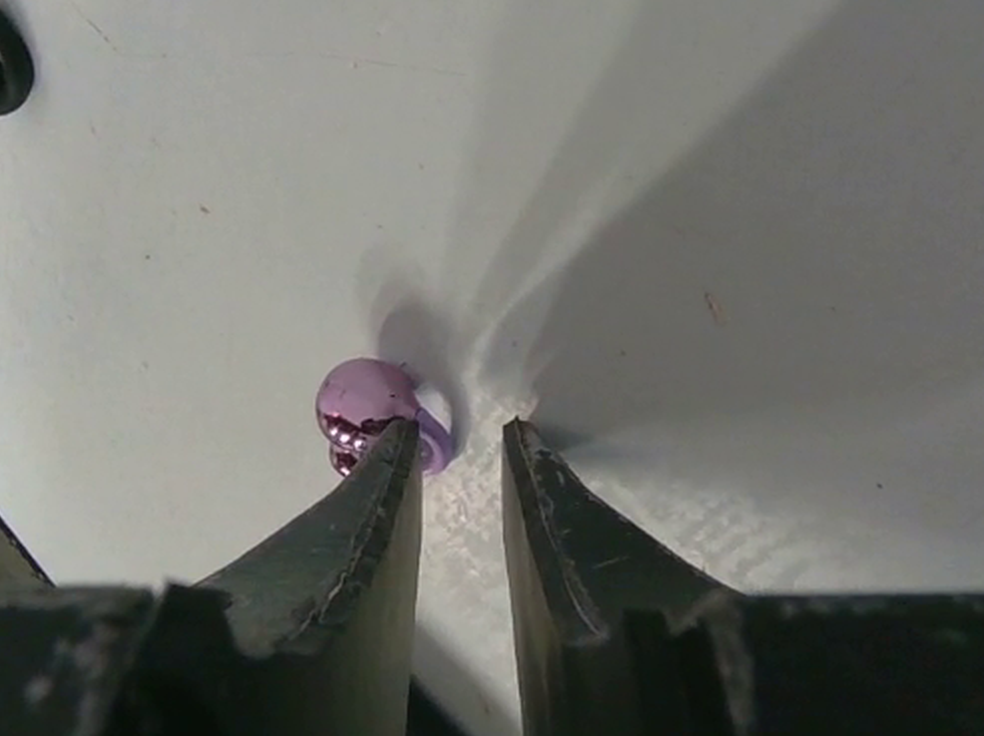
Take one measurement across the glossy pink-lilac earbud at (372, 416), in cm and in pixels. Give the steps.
Physical size ≈ 2.1 cm
Opposite edges: (318, 417), (432, 415)
Size in pixels = √((432 − 318)² + (417 − 415)²) = 114 px
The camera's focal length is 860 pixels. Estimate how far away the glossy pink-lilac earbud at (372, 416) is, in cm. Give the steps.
Distance = focal length × physical size / size in pixels = 860 × 2.1 / 114 = 15.8 cm
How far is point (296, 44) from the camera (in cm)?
14.1
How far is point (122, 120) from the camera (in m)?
0.18
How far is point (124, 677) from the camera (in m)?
0.03
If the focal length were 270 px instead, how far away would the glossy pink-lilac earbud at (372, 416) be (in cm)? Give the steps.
Distance = focal length × physical size / size in pixels = 270 × 2.1 / 114 = 5.0 cm
